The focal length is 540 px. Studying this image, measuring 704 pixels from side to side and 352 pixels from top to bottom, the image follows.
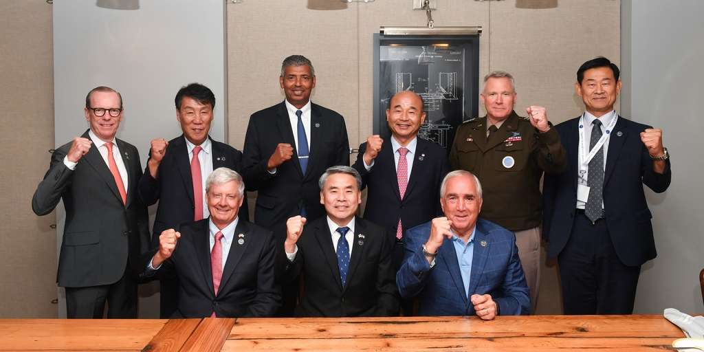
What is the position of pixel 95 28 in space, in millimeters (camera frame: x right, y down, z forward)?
(-1840, -1060, 3895)

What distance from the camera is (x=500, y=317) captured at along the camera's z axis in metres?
2.05

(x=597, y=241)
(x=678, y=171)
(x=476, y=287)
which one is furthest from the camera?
(x=678, y=171)

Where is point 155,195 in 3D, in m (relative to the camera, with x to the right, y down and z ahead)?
(-1.16, 0.12, 3.20)

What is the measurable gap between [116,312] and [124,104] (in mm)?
1554

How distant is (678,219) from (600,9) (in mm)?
1620

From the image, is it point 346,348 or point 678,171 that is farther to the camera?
point 678,171

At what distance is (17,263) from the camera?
13.2ft

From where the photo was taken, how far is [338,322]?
6.47 feet

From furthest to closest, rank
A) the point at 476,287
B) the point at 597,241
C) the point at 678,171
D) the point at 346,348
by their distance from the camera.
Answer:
1. the point at 678,171
2. the point at 597,241
3. the point at 476,287
4. the point at 346,348

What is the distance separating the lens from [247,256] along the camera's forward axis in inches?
103

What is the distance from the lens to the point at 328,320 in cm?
200

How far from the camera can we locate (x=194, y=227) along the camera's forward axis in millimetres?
2713

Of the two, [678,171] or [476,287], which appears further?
[678,171]

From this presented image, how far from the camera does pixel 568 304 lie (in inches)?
122

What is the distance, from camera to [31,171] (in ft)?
13.1

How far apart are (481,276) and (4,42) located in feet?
12.3

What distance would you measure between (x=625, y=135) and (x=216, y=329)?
2409 millimetres

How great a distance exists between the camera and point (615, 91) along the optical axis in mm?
3070

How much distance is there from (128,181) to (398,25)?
220 centimetres

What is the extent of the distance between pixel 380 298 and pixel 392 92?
185cm

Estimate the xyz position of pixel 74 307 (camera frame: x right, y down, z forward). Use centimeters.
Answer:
(-152, 72, 297)

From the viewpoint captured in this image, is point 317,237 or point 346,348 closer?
point 346,348
